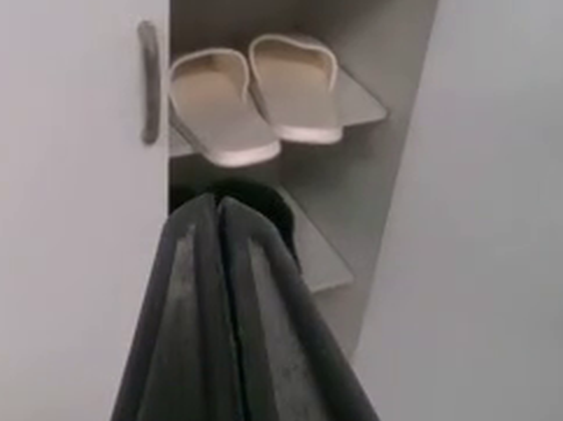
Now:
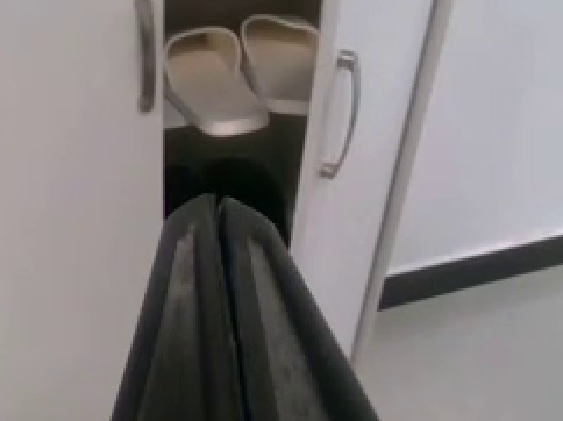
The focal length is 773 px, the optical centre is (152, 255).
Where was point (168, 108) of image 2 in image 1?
[174, 136]
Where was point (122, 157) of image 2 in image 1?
[123, 190]
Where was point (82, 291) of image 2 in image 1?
[81, 328]
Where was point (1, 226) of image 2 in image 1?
out of view
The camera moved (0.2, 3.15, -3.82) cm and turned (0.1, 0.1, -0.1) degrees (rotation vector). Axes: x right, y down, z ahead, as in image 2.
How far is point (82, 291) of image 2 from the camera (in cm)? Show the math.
Same point in image 1: (81, 328)
Lens distortion: small
With the camera's turn undone = (81, 328) rotated by (-0.1, -0.1, 0.1) degrees = (79, 329)
Parallax in y = 329 - 291 = 38 px
Pixels from centre = 329 - 255 = 74 px
Depth = (focal length * move down - pixels from centre * move ahead) / parallax = (773 * 3.15 - 74 * (-3.82)) / 38 = (2434.95 - (-282.68)) / 38 = 2717.63 / 38 = 71.5 cm
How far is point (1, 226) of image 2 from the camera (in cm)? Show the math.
Same point in image 1: out of view, so can't triangulate
Estimated depth: about 63.5 cm
